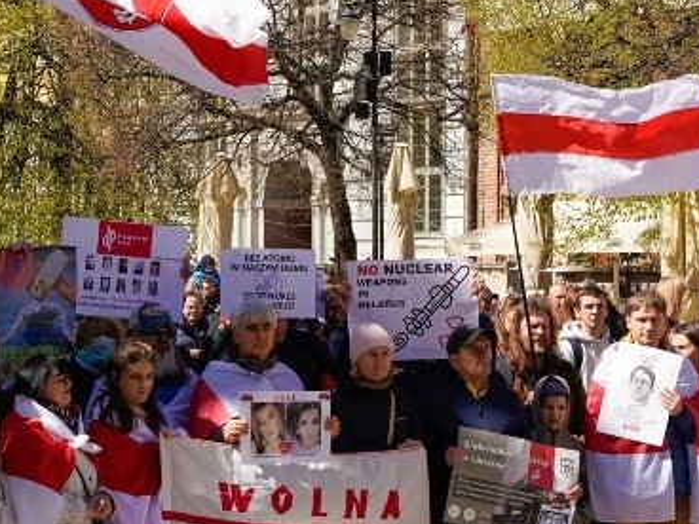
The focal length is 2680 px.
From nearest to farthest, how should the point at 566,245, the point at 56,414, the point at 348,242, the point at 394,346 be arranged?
the point at 56,414, the point at 394,346, the point at 566,245, the point at 348,242

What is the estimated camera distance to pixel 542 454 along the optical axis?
11.9m

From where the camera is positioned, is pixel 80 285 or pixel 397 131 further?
pixel 397 131

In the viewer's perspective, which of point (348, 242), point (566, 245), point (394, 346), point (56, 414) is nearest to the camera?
point (56, 414)

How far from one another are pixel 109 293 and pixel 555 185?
2.46 metres

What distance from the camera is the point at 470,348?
12.0m

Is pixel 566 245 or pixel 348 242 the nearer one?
pixel 566 245

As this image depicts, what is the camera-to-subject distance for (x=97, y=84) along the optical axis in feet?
151

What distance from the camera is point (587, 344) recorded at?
13688mm

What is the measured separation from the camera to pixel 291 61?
44309 mm

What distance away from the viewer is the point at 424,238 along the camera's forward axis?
53.2m

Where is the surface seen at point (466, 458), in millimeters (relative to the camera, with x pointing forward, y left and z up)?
(11805, -516, -868)

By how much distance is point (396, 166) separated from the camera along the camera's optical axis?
41.2 m

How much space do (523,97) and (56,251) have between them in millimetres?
3174

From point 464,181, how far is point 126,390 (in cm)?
3986

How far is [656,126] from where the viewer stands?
14545 mm

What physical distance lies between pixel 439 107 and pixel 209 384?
34762 millimetres

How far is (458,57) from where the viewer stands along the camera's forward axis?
4619cm

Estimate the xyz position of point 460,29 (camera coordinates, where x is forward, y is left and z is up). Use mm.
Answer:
(47653, -1981, 4148)

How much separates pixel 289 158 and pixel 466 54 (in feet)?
23.1

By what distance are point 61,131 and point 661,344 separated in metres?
39.8

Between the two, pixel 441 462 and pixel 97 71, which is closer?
pixel 441 462

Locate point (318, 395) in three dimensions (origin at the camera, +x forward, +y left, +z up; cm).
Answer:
(1151, 13, -58)
